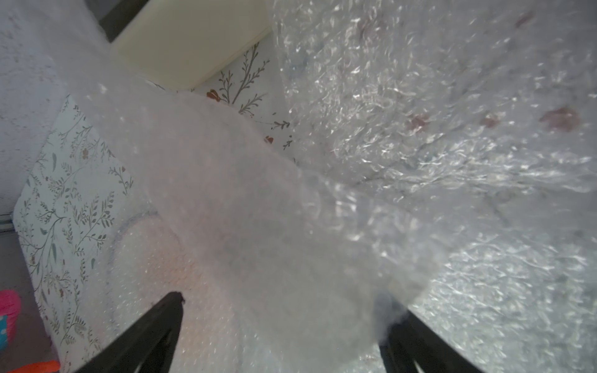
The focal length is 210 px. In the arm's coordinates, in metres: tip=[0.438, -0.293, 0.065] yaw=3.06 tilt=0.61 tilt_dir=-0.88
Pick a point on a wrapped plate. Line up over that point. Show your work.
Wrapped plate: pixel (142, 255)
Going straight down, the gripper lands at: (318, 260)
Gap right in the image: about -0.203 m
Gap up in the image: about -0.030 m (measured in the arm's xy plane; from this camera angle, the point appears above the landing spot)
Image right, in the arm's axes = (cos(yaw), sin(yaw)) = (cos(3.06), sin(3.06)) = (-0.997, 0.082)
Image up, in the arm's axes = (-sin(yaw), cos(yaw)) = (-0.082, -0.997)
Move = gap right * image right + gap up * image up = -0.203 * (-0.997, 0.082) + (-0.030) * (-0.082, -0.997) = (0.205, 0.013) m
Goal = tip + move = (0.438, -0.293) + (0.205, 0.013) = (0.643, -0.280) m
Distance to move = sqrt(0.205^2 + 0.013^2) = 0.205 m
Lined up before moving (within 0.02 m)? 0.205 >= 0.02, so no
